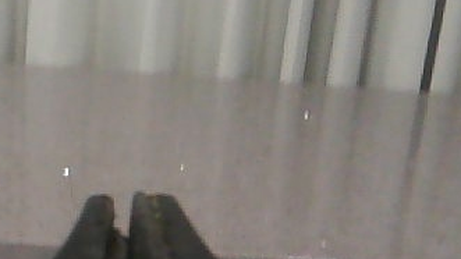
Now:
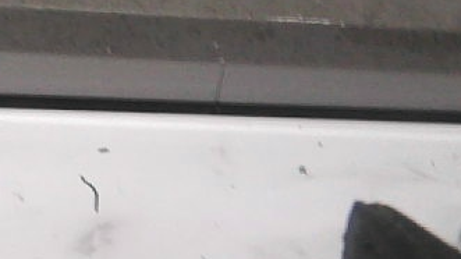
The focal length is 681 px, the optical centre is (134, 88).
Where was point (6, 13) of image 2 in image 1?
[46, 250]
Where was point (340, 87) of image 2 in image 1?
out of view
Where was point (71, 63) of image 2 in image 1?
out of view
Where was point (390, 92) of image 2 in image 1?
out of view
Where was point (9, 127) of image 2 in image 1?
out of view
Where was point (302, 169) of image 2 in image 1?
out of view
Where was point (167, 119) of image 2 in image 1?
out of view
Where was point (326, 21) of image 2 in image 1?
out of view
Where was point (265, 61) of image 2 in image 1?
out of view
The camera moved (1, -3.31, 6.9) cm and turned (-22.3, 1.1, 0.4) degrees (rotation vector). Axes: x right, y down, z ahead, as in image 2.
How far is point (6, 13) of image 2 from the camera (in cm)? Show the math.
In image 1: (46, 250)
Lens distortion: small
Without the rotation = (46, 250) rotated by (22.3, -1.1, -0.4) degrees = (34, -18)
Shift in y = -18 − 13 = -31 px
Pixels from centre = -18 − 88 = -106 px
Depth = (focal length × move down − pixels from centre × move ahead) / shift = (681 × (-3.31) − (-106) × 6.9) / (-31) = (-2254.11 − (-731.4)) / (-31) = -1522.71 / (-31) = 49.1 cm
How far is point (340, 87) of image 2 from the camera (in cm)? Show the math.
In image 1: out of view, so can't triangulate
Estimated depth ≈ 53.6 cm
